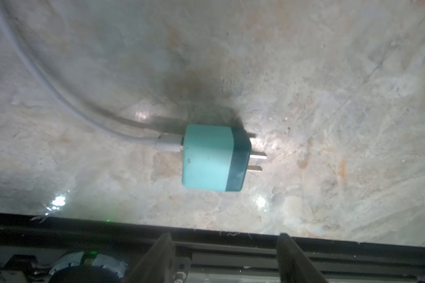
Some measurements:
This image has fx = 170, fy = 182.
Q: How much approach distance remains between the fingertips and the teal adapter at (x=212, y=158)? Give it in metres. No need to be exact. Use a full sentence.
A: Along the tool axis, the teal adapter at (x=212, y=158) sits beyond the tool tip by 0.04 m.
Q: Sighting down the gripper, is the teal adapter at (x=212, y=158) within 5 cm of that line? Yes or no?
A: Yes.
